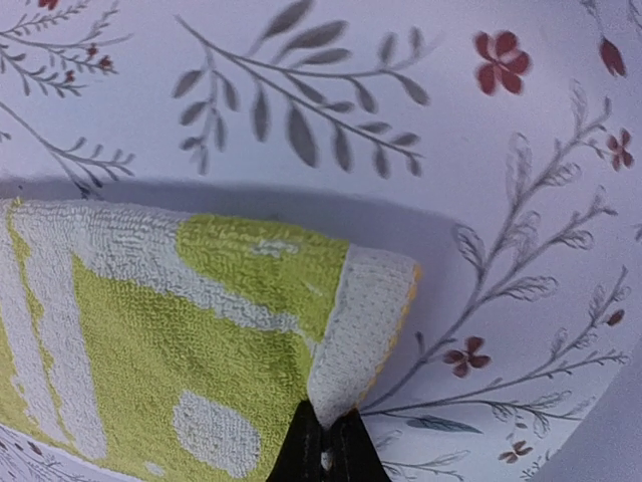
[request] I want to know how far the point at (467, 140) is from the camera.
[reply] Its depth is about 0.072m.
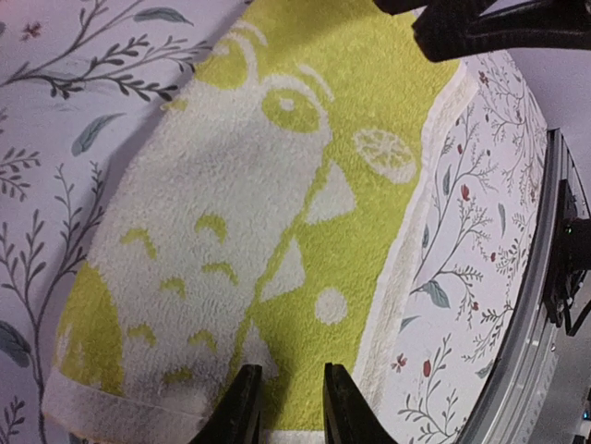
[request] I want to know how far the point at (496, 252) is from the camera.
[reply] Its depth is about 0.206m.
